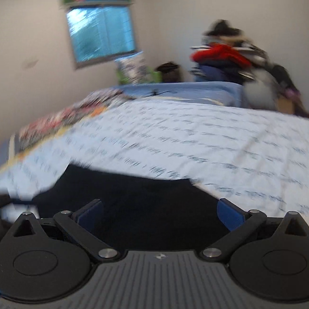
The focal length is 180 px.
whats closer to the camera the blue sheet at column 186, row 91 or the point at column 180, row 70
The blue sheet at column 186, row 91.
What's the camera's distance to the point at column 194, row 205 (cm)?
27.5 cm.
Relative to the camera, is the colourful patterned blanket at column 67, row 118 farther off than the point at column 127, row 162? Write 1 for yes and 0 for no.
1
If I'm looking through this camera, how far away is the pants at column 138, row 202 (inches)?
12.0 in.
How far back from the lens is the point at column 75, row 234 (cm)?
6.9 cm.
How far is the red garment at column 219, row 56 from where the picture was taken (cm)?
161.4 cm.
